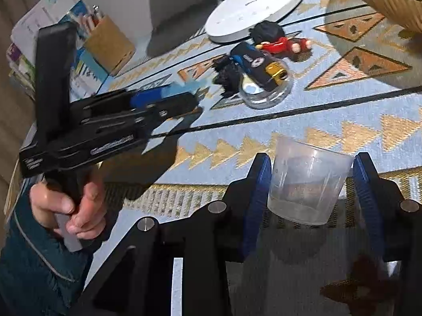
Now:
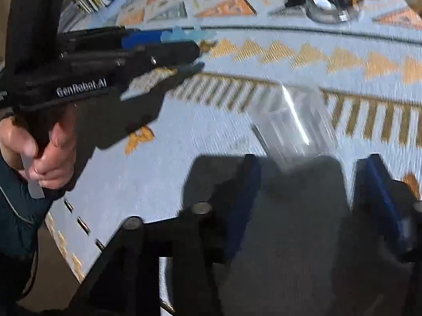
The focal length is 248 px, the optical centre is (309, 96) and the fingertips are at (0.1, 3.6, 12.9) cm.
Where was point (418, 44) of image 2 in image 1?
[354, 102]
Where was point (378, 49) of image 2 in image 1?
[313, 123]
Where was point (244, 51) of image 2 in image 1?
[196, 156]
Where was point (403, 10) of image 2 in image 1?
[336, 64]
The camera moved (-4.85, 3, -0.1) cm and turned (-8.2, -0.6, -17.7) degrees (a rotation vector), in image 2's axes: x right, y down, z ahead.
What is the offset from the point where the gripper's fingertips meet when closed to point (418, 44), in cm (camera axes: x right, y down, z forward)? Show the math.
In image 1: (354, 102)
Lens distortion: too large to triangulate
Estimated depth ≈ 17.5 cm
Right of the camera ≈ 8.4 cm
Down from the camera ≈ -4.0 cm
From the fingertips = (right, down, depth) − fingertips = (8.4, -4.0, 17.5) − (0.1, 3.6, 12.9) = (8.3, -7.6, 4.6) cm
Between the fingers? no
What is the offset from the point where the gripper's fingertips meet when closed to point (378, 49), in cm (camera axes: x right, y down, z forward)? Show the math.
In image 1: (313, 123)
Lens distortion: small
Corrected for the turn = (313, 123) rotated by (8.2, 0.6, 17.7) degrees = (313, 88)
Shift in x = 313 − 378 = -65 px
Pixels from centre = 313 − 309 = 4 px
Depth = (focal length × move right − pixels from centre × move ahead) / shift = (248 × (-4.85) − 4 × (-0.1)) / (-65) = (-1202.8 − (-0.4)) / (-65) = -1202.4 / (-65) = 18.5 cm
Right of the camera ≈ 5.3 cm
Down from the camera ≈ -3.7 cm
From the fingertips = (right, down, depth) − fingertips = (5.3, -3.7, 18.5) − (0.1, 3.6, 12.9) = (5.2, -7.3, 5.6) cm
Between the fingers? no
